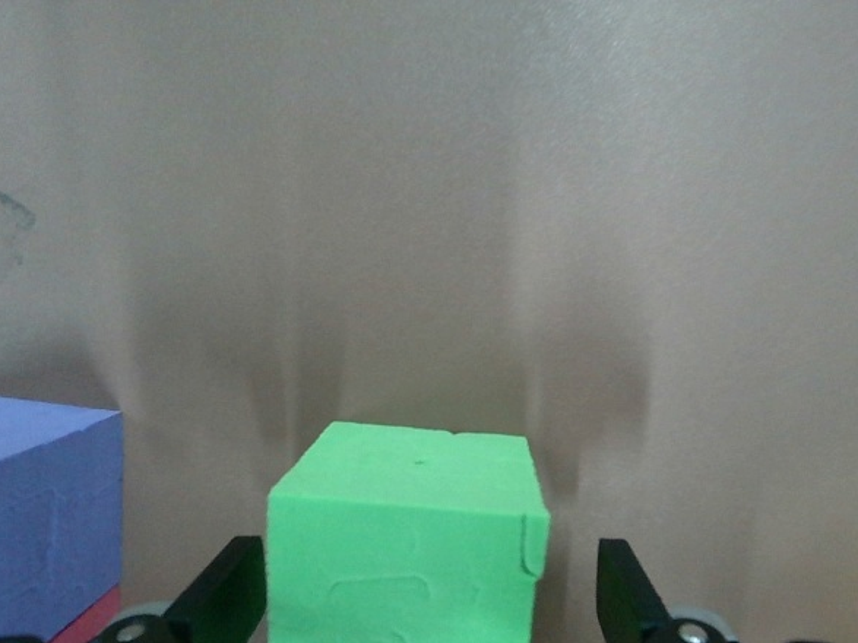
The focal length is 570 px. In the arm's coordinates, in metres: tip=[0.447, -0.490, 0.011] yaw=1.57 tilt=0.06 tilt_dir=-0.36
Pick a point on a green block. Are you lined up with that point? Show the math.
Green block: at (402, 570)
Going straight down, the gripper lands at: (430, 571)
Gap right in the picture ≈ -0.002 m
Gap up in the picture ≈ 0.023 m
Picture right, in the arm's axes = (cos(yaw), sin(yaw)) = (cos(1.57), sin(1.57)) = (0.001, 1.000)
Picture up, in the arm's axes = (-sin(yaw), cos(yaw)) = (-1.000, 0.001)
Move = gap right × picture right + gap up × picture up = -0.002 × (0.001, 1.000) + 0.023 × (-1.000, 0.001) = (-0.023, -0.002) m
Target = tip + move = (0.447, -0.490) + (-0.023, -0.002) = (0.424, -0.492) m
Distance to move = √((-0.023)² + (-0.002)²) = 0.023 m
Lined up (within 0.02 m)? 0.023 ≥ 0.02, so no
